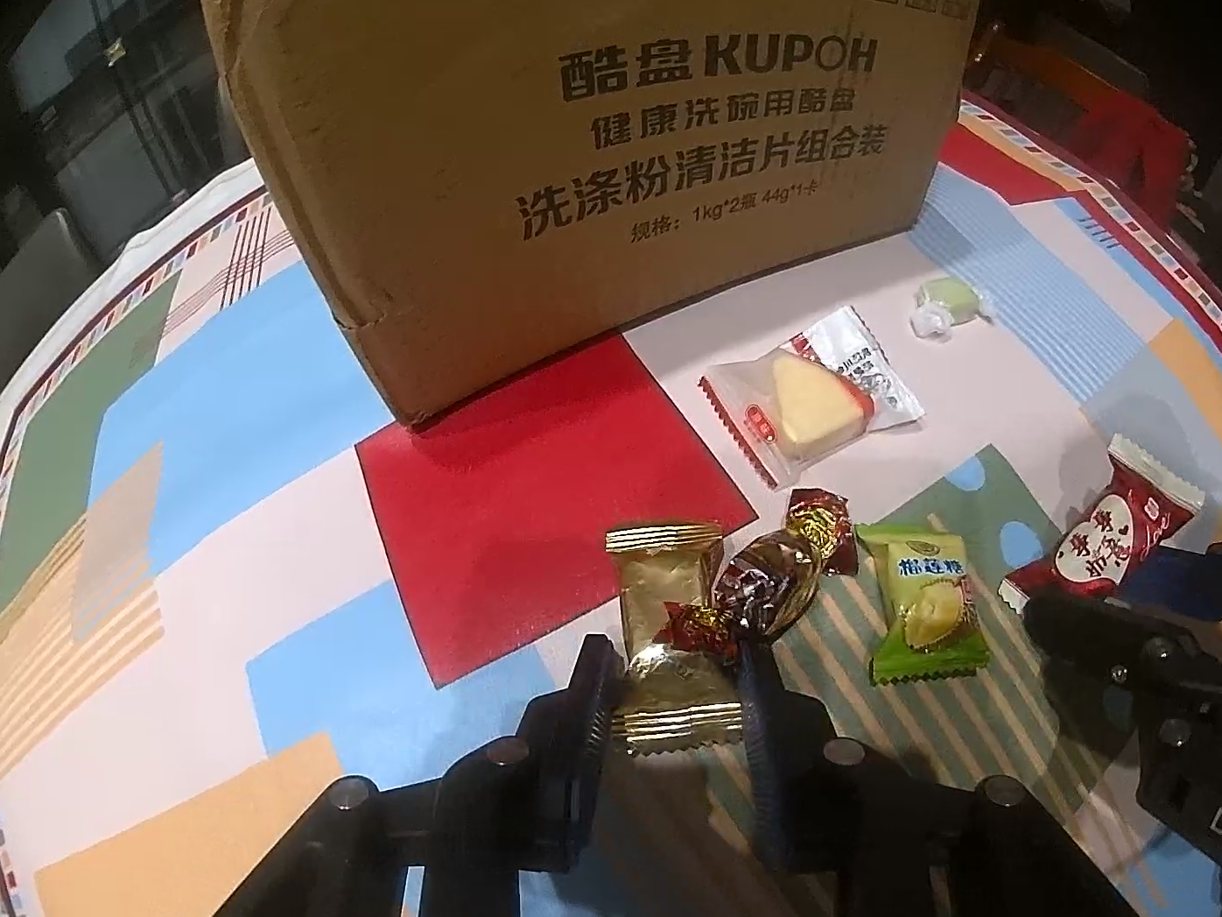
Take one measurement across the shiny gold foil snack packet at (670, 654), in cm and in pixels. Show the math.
True size ≈ 5.5 cm
Edge pixels: (659, 523), (679, 748)
Size in pixels = √((679 − 659)² + (748 − 523)²) = 226 px
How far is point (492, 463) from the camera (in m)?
0.150
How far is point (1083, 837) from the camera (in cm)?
10.0
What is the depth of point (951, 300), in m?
0.172
